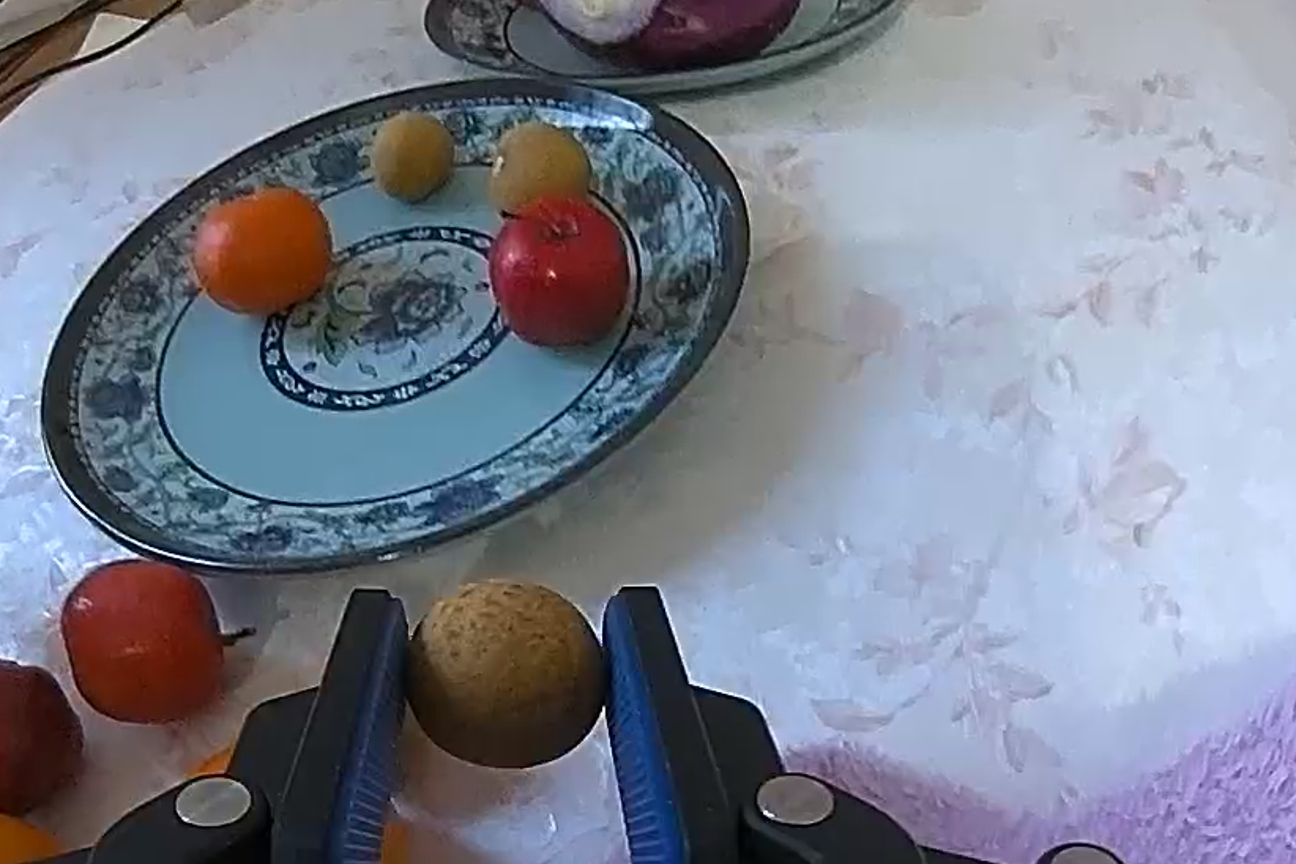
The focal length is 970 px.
The red apple near column 555, row 259 width (metres)? No need to be exact.

0.03 m.

Give an estimate of the distance between the round blue-patterned plate near column 371, row 423 and the red apple near column 555, row 259. In metres, please. No need to be exact.

0.05 m.

What's the z-distance of the red apple near column 555, row 259 from the camera (metres)? No need to be exact.

0.20 m.

Camera distance of the round blue-patterned plate near column 371, row 423 (metres)? No need to be exact.

0.21 m.

